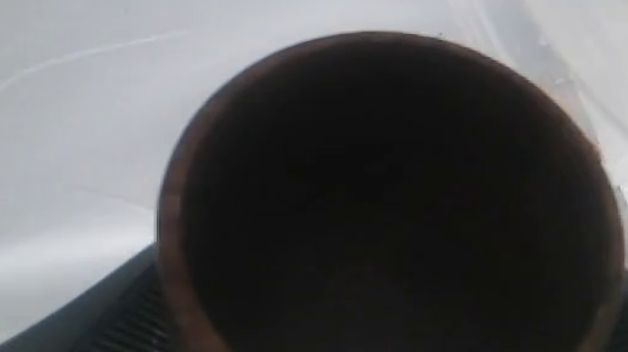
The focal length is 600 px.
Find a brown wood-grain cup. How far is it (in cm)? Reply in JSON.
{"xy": [389, 242], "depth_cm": 14.4}
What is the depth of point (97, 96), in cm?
57.2
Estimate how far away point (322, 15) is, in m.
0.582
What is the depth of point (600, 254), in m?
0.092
